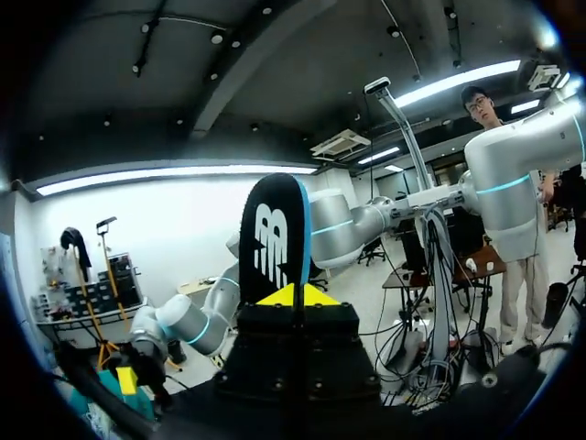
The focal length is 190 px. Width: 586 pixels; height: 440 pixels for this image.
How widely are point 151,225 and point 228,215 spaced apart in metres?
1.372

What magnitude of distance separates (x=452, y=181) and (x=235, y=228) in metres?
6.775

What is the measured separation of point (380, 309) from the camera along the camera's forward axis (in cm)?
197.1

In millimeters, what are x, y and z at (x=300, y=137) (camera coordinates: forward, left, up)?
(4172, -81, 1778)

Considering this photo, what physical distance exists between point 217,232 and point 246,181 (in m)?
1.187

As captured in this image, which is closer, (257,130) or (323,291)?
(323,291)

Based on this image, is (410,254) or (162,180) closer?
(410,254)

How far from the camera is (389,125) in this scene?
3831mm

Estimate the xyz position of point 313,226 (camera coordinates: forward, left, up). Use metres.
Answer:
(0.422, -0.036, -0.024)

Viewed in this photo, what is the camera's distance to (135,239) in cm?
205.8

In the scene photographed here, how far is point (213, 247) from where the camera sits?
2.929 metres

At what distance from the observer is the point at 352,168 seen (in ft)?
18.114

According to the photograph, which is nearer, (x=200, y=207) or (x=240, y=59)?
(x=240, y=59)

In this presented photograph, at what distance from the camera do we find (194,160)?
2615mm

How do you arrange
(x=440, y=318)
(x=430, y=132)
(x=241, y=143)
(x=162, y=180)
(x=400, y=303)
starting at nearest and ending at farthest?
1. (x=440, y=318)
2. (x=400, y=303)
3. (x=162, y=180)
4. (x=241, y=143)
5. (x=430, y=132)

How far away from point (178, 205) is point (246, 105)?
6.347 feet

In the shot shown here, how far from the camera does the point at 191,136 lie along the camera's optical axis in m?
2.492

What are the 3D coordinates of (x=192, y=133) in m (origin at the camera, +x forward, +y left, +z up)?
(2.437, 1.591, 1.254)

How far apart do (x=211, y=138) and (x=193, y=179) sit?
0.752 m

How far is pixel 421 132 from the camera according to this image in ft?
14.033

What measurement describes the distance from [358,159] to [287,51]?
372.9 centimetres

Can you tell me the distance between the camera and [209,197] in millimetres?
3062

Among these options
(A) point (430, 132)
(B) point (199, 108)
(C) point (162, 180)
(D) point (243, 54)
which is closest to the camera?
(D) point (243, 54)
